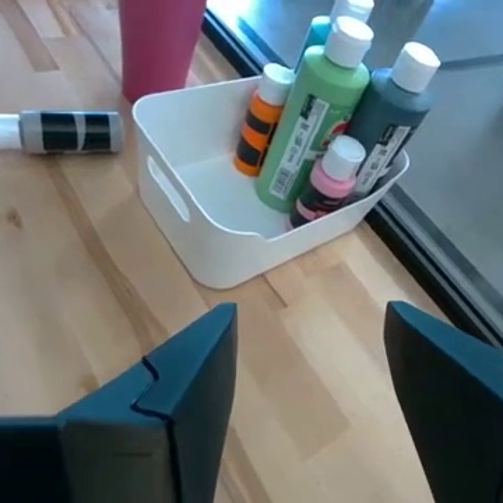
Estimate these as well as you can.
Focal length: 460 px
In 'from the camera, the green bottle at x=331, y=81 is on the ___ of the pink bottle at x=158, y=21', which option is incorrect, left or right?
left
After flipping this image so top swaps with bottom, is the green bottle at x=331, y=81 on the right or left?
right
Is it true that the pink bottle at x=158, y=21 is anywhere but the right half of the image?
yes
